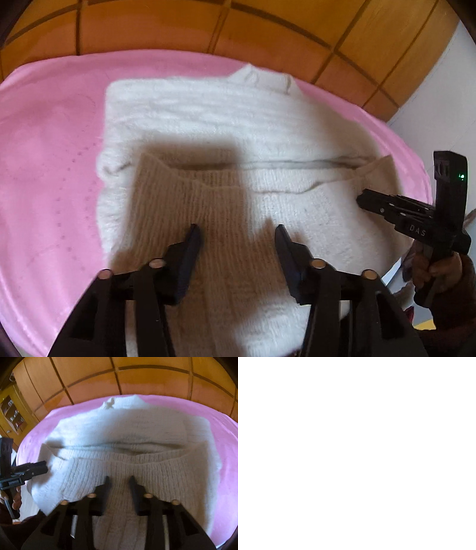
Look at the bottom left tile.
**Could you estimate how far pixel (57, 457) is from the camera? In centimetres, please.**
Roughly 17.8 cm.

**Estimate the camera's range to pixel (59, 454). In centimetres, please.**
Roughly 18.5 cm.

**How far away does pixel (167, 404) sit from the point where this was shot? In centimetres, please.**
Roughly 27.6 cm.

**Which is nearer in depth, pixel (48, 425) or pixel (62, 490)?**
Pixel (62, 490).

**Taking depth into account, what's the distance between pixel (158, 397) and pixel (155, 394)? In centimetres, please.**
Roughly 6.9 cm.

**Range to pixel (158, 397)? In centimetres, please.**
Roughly 33.4 cm.

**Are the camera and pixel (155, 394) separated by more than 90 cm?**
No.

